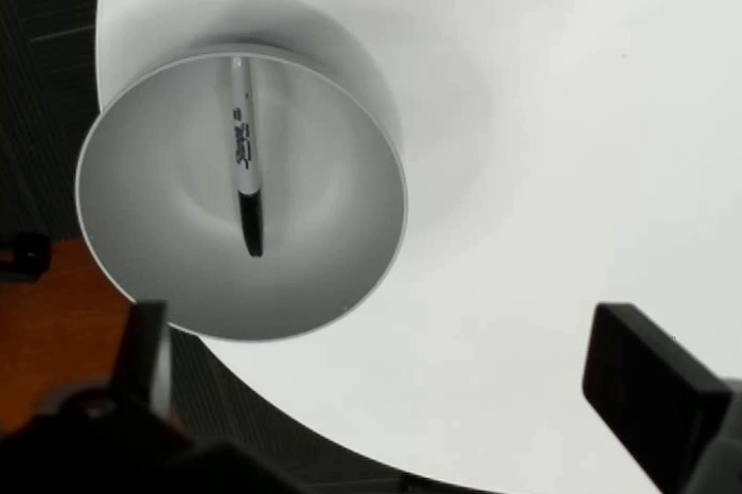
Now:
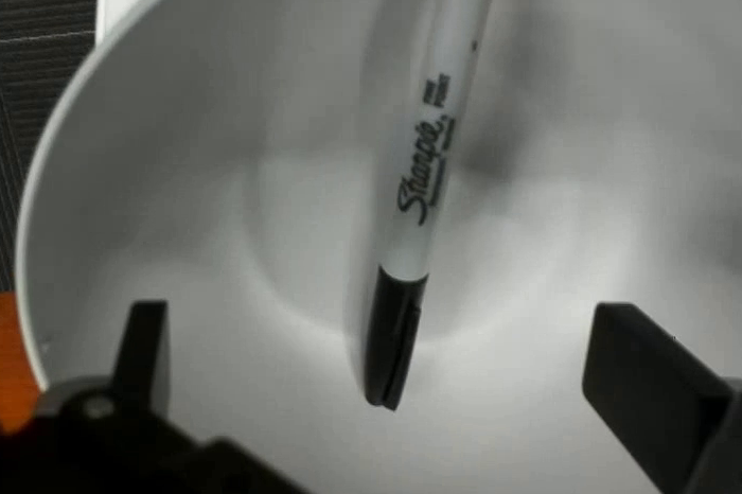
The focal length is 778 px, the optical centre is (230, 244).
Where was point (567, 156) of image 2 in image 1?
[317, 127]
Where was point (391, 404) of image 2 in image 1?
[259, 255]
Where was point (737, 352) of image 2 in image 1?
[388, 211]
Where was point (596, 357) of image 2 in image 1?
on the gripper
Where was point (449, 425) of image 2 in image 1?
[289, 265]
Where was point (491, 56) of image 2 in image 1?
[271, 86]
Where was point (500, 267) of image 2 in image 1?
[302, 183]
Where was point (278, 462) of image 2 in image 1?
[203, 290]
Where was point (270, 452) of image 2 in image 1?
[199, 285]
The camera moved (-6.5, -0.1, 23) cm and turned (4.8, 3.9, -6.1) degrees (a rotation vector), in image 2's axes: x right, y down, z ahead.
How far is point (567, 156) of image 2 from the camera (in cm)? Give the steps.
Match in image 1: (317, 127)
Lens distortion: small
Corrected for the turn = (317, 127) rotated by (-4.8, -3.9, 6.1) degrees = (272, 200)
Shift in x = 272 - 567 = -295 px
Pixels from centre = 272 - 230 = 42 px
Depth = (focal length * move right - pixels from centre * move ahead) / shift = (778 * (-6.5) - 42 * 23) / (-295) = (-5057 - 966) / (-295) = -6023 / (-295) = 20.4 cm
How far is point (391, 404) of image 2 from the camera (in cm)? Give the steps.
Match in image 1: (259, 255)
Lens distortion: small
Corrected for the turn = (259, 255) rotated by (-4.8, -3.9, 6.1) degrees = (201, 321)
Shift in x = 201 - 391 = -190 px
Pixels from centre = 201 - 230 = -29 px
Depth = (focal length * move right - pixels from centre * move ahead) / shift = (778 * (-6.5) - (-29) * 23) / (-190) = (-5057 - (-667)) / (-190) = -4390 / (-190) = 23.1 cm
